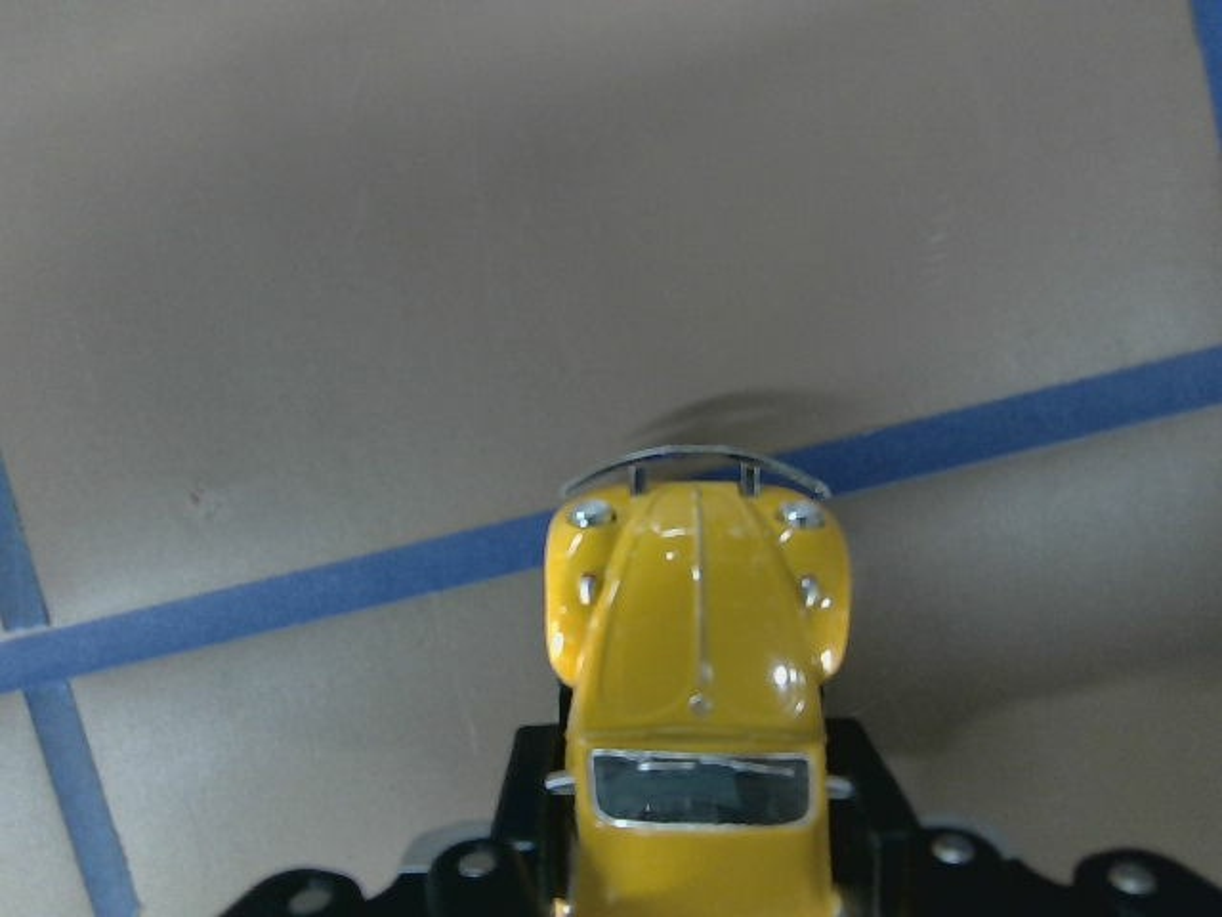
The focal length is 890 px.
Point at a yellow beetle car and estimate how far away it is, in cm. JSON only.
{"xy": [697, 593], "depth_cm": 13.0}
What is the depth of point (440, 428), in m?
0.17
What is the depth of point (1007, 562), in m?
0.16
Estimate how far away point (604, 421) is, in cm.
16.6
